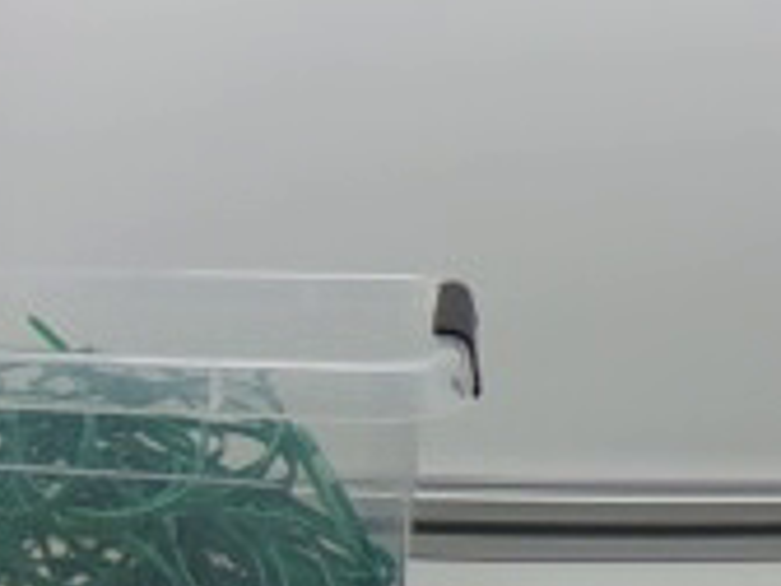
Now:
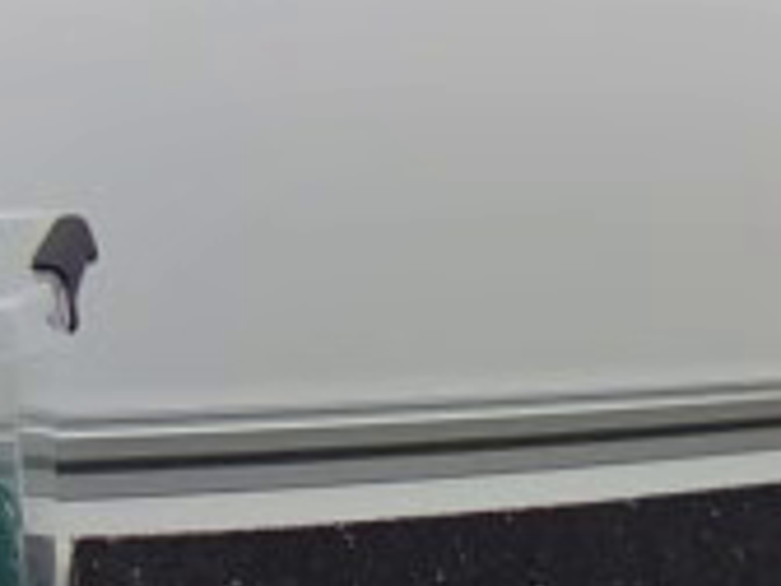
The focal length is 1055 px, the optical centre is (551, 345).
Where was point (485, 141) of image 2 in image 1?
out of view
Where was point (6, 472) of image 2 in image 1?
[387, 530]
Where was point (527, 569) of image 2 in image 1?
out of view
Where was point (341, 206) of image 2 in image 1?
[697, 285]
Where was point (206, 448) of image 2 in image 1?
[551, 516]
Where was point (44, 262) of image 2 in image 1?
[444, 327]
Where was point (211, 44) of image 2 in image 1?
[572, 118]
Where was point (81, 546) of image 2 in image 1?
out of view
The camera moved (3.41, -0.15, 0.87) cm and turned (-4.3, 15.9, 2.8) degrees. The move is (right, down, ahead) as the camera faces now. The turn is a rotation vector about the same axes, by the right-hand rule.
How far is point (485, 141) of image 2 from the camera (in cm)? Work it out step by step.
Match in image 1: out of view, so can't triangulate
Estimated depth ≈ 64.2 cm
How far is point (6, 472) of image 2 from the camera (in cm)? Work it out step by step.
Match in image 1: (387, 530)
Lens distortion: too large to triangulate
Estimated depth ≈ 28.8 cm
